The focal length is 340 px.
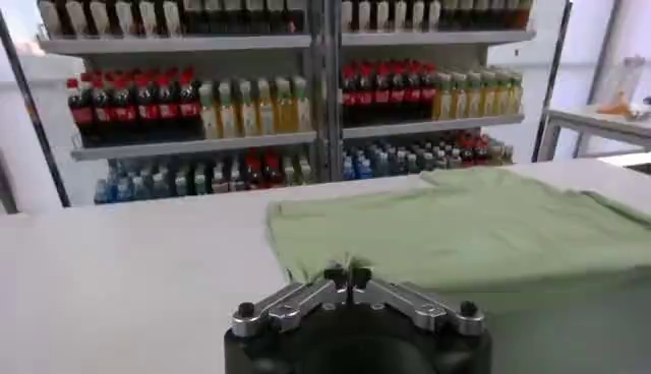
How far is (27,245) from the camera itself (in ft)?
1.60

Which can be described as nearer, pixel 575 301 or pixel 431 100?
pixel 575 301

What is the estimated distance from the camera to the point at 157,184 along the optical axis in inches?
50.51

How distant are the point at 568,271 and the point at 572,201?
0.25 m

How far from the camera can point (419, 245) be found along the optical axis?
0.47 m

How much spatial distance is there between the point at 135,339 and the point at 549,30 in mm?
2639

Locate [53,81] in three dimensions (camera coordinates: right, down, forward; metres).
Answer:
(-1.226, -0.493, 1.495)

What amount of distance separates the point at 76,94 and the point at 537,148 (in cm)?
186.3

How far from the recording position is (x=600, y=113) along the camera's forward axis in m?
1.30

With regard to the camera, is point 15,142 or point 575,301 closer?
point 575,301

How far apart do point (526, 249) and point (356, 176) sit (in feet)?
3.51

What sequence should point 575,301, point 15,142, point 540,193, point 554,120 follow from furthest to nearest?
point 15,142, point 554,120, point 540,193, point 575,301

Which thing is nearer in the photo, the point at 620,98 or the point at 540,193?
the point at 540,193

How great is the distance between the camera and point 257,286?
0.40m

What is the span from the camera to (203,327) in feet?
1.12

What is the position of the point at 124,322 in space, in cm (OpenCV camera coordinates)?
(-21.2, 13.8, 34.9)

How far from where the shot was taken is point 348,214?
554 mm

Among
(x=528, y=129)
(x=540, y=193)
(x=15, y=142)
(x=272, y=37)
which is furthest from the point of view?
(x=528, y=129)

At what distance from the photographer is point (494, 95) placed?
1.49 metres

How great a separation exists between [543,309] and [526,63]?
7.413 ft

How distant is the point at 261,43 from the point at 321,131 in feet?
1.26

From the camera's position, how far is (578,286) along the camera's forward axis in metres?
0.39

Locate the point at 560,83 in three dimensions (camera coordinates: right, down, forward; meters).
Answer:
(1.586, -0.728, 2.250)
